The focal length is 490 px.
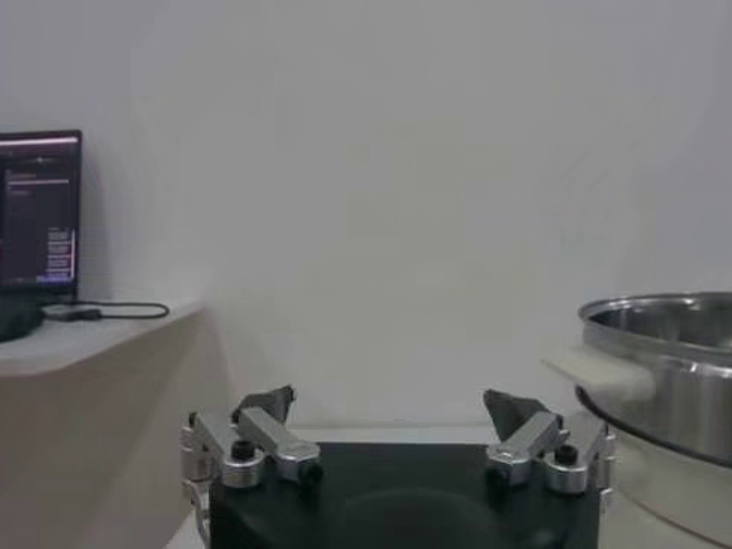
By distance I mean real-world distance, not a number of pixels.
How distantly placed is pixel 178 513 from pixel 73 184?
1.759 ft

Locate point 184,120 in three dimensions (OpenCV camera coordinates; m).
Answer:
(-0.269, -0.227, 0.726)

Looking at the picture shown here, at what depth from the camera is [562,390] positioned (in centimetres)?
71.1

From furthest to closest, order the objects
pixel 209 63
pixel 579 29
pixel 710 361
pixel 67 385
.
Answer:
pixel 67 385 > pixel 209 63 > pixel 579 29 > pixel 710 361

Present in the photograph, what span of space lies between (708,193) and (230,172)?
67.6cm

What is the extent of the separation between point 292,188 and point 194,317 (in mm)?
246

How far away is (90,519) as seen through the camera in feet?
2.64

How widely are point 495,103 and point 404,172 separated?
0.516ft

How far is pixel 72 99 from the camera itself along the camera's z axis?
0.74 m

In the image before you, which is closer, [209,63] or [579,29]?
[579,29]

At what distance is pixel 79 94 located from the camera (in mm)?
739

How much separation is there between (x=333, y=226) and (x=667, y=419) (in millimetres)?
497

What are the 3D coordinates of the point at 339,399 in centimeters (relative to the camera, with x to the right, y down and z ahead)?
(-4.1, 18.8, 74.3)

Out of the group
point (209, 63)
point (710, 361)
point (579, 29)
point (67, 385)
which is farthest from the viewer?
point (67, 385)

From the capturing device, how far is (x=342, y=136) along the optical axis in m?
0.71

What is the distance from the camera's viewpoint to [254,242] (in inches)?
28.74

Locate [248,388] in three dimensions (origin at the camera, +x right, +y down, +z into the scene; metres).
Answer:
(-0.181, 0.175, 0.754)

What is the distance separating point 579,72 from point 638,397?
0.51m

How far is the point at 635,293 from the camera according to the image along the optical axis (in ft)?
2.25

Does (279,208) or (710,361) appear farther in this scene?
(279,208)

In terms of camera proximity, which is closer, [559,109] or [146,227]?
[559,109]

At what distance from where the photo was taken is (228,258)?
73.6 centimetres

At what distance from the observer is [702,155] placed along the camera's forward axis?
660 millimetres
